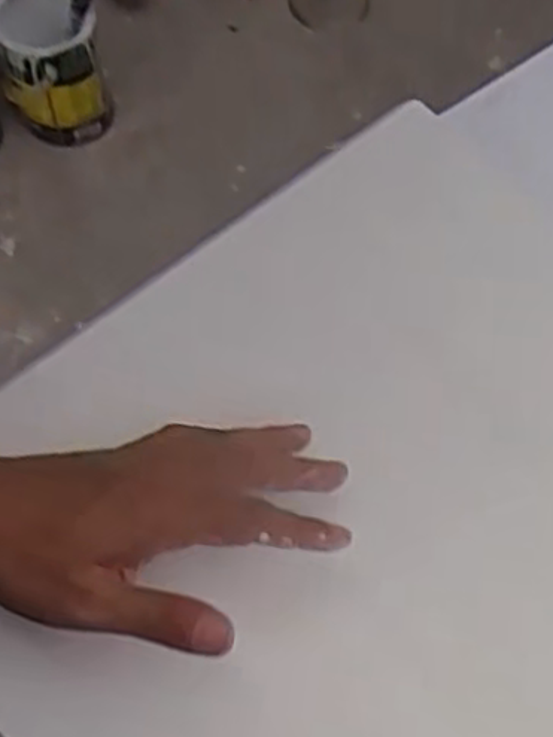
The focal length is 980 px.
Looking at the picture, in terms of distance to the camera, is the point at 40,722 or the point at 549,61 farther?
the point at 549,61

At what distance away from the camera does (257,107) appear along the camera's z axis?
5.932 feet

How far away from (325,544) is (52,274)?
4.236 ft

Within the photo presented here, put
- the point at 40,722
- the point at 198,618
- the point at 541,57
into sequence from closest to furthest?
1. the point at 198,618
2. the point at 40,722
3. the point at 541,57

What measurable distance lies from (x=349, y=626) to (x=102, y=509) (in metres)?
0.158

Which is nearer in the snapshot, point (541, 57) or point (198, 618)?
point (198, 618)

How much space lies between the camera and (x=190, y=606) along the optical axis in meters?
0.412

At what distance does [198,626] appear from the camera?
16.02 inches

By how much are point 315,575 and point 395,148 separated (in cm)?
26.5

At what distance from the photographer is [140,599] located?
411 mm

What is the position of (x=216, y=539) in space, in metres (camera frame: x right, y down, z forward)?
(-0.026, 0.077, 0.432)

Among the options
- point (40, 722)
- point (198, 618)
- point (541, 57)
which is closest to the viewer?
point (198, 618)

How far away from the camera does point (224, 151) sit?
174.9 centimetres

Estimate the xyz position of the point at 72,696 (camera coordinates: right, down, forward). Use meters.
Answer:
(-0.099, 0.159, 0.463)

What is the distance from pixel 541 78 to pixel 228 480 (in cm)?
42.8

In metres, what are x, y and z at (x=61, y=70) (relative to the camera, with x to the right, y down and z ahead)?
(-0.326, -0.449, 1.631)

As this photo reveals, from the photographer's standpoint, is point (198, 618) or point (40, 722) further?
point (40, 722)

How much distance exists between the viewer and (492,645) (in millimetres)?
493

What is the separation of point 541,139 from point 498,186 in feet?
0.456

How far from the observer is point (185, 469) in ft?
1.464

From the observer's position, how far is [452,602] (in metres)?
0.508

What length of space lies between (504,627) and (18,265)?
4.299 ft

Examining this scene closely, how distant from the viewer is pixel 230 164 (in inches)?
68.20
